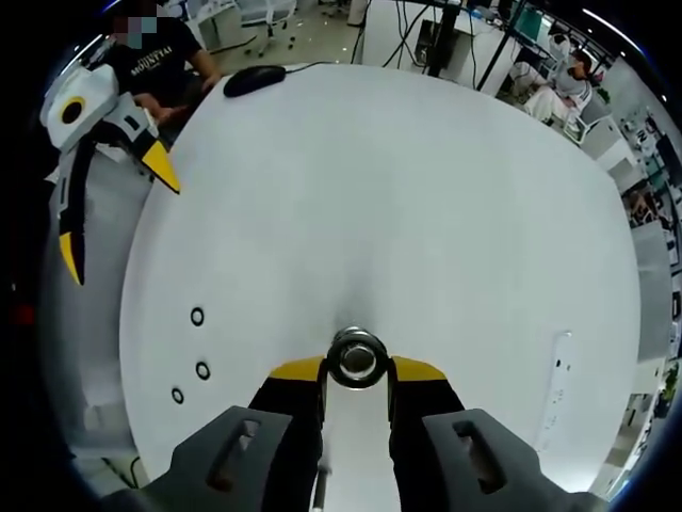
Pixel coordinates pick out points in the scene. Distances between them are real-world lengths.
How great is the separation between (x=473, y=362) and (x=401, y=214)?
0.530ft

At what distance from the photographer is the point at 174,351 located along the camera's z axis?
171 mm

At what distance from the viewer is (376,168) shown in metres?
0.228

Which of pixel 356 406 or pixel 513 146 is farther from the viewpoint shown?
pixel 513 146

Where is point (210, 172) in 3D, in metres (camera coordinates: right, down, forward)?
(-0.171, -0.109, 0.226)

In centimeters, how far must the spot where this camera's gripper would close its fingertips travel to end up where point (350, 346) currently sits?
1.2

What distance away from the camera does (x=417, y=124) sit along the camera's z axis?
251mm

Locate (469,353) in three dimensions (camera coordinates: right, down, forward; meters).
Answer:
(0.114, 0.088, 0.180)

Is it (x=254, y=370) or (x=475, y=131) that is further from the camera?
(x=475, y=131)

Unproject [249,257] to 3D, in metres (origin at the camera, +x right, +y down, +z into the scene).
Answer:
(-0.093, -0.003, 0.199)

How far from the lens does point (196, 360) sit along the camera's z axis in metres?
0.171

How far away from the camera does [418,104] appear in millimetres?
265

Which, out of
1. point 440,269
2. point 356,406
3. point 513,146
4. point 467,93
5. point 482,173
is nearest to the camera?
point 356,406

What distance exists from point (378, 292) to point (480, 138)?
269mm

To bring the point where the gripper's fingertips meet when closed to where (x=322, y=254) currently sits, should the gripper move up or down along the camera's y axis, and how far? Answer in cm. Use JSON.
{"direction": "up", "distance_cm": 6.7}

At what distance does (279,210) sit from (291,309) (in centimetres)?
9.7

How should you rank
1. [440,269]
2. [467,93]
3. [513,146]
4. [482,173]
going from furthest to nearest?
[467,93], [513,146], [482,173], [440,269]

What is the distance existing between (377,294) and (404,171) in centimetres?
13.6

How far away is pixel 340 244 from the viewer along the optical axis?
0.204 meters

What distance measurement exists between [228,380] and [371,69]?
486mm

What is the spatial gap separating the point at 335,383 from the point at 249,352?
80 millimetres

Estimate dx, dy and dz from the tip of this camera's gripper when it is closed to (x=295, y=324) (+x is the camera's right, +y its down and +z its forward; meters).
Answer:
(-0.050, -0.007, 0.059)

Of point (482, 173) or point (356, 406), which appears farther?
point (482, 173)

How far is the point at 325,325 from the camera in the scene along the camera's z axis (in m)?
0.185

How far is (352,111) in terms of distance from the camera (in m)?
0.254

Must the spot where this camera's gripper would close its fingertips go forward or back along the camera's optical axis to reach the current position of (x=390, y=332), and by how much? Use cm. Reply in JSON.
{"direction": "forward", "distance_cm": 6.0}

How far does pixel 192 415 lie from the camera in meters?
0.153
